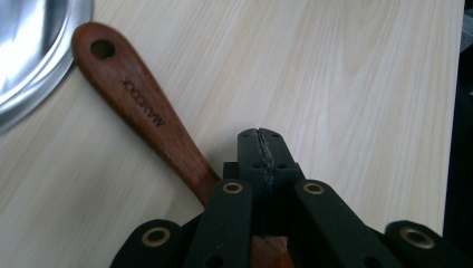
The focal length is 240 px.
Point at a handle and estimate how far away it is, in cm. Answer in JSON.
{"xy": [110, 64], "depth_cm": 9.9}
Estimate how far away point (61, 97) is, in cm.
10.5
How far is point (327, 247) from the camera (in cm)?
5.1
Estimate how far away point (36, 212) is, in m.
0.094
